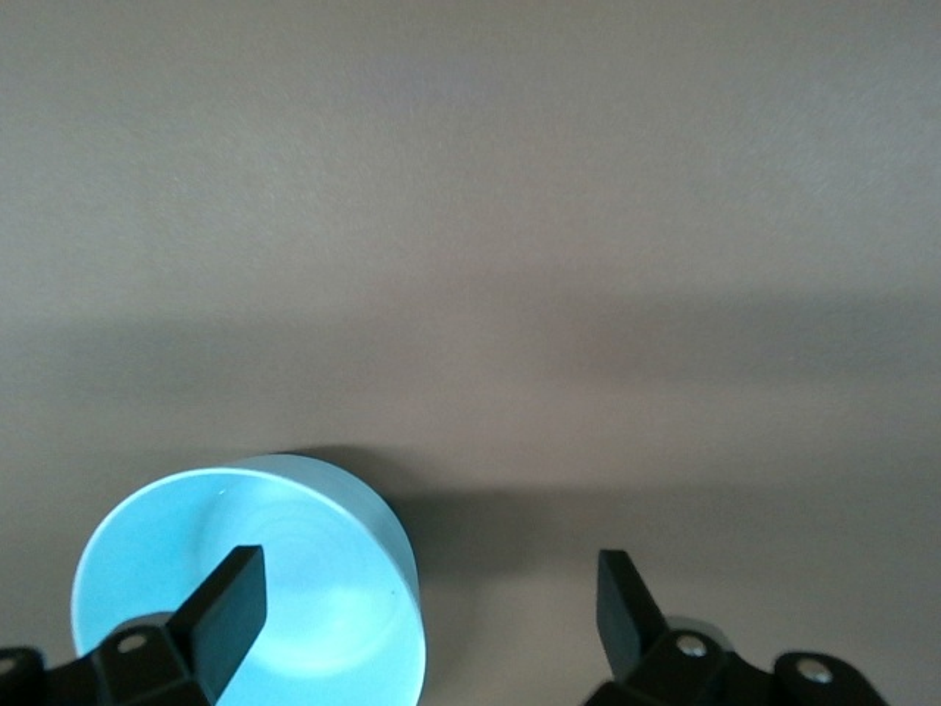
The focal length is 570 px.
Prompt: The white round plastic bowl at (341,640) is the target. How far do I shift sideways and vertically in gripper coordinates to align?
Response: left: 4.1 centimetres / down: 6.1 centimetres

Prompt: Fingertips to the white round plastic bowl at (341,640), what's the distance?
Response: 9.2 centimetres

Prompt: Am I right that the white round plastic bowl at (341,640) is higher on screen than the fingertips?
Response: no

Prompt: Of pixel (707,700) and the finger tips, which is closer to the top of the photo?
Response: the finger tips

